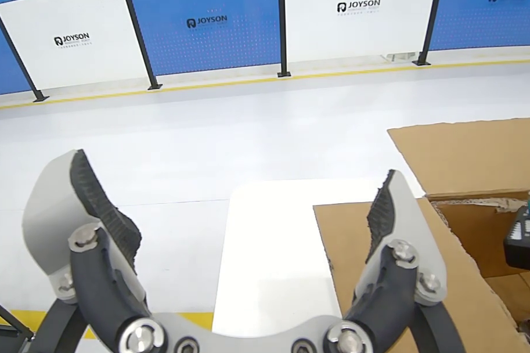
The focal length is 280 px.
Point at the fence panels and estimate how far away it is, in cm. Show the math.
Pixel: (357, 8)
Endpoints: (285, 6), (432, 1)
Apparent span = sqrt((432 - 285)^2 + (6 - 1)^2) = 147 px
Actual span: about 136.8 cm
Depth = focal length * actual span / apparent span = 280 * 136.8 / 147 = 260.6 cm
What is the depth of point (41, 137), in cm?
236.0
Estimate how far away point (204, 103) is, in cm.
262.4
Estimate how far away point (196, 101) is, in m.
2.66
